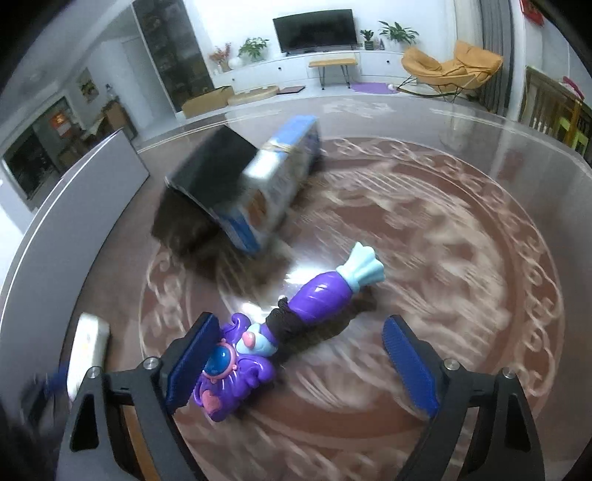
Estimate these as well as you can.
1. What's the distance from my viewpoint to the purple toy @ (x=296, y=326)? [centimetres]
10.5 cm
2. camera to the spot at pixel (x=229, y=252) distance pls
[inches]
6.5 in
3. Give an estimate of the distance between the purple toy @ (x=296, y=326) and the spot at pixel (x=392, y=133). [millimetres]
235 mm
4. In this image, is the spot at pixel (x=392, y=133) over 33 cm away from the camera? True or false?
false
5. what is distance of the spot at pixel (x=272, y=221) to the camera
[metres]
0.164 m
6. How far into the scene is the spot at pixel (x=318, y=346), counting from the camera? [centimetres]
11.5 cm
